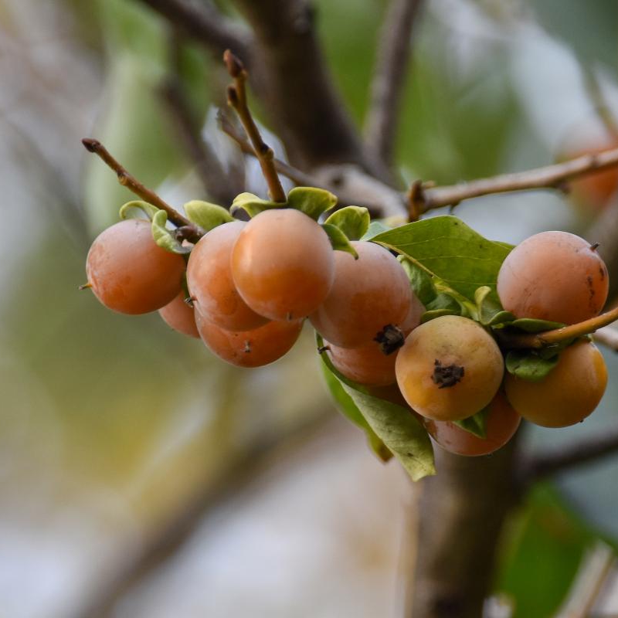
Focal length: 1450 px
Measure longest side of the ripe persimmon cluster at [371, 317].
I'd guess 9.8 cm.
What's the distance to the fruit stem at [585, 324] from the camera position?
Somewhere near 26.4 cm.
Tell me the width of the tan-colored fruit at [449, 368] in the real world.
The tan-colored fruit at [449, 368]: about 2.0 cm.
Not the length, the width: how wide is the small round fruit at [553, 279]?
I'd estimate 2.1 cm.
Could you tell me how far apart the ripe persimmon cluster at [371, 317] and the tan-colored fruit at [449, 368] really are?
Just about 1.7 cm.
